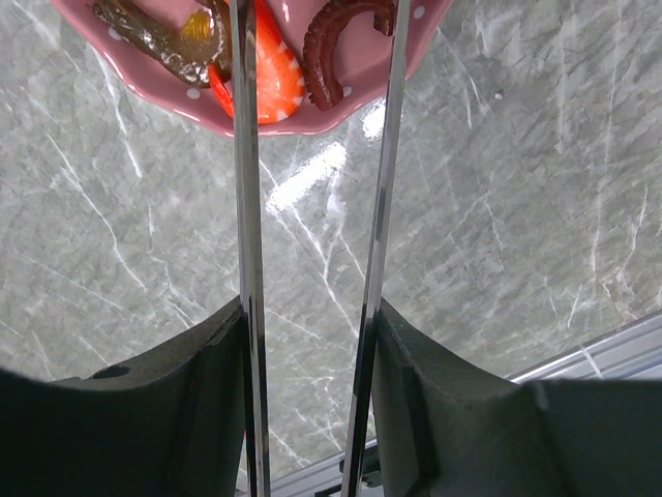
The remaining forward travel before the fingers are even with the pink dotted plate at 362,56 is 13.4 cm.
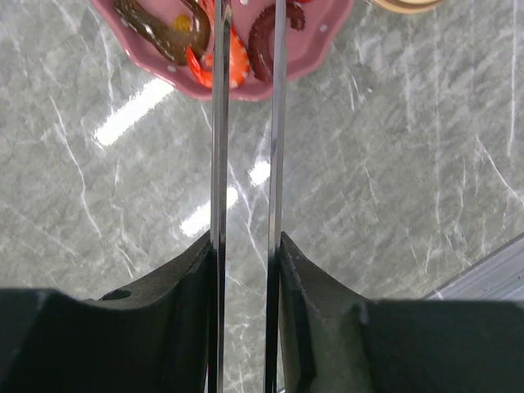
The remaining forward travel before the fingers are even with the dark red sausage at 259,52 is 16.3 cm.
